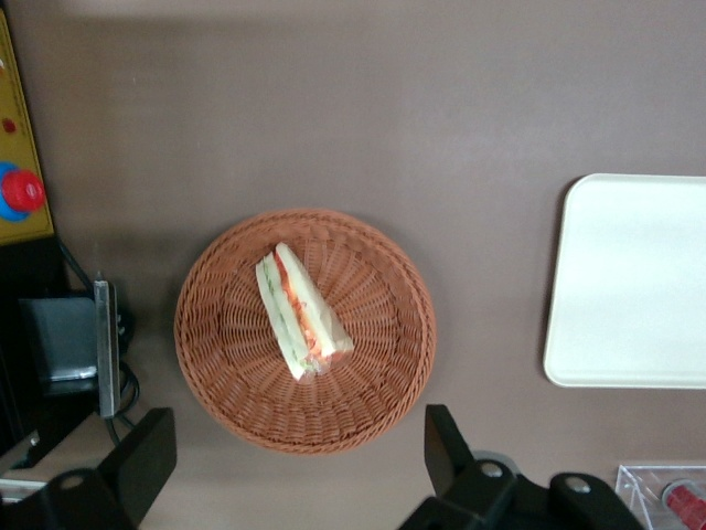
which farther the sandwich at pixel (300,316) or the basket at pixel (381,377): basket
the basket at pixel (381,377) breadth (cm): 29.3
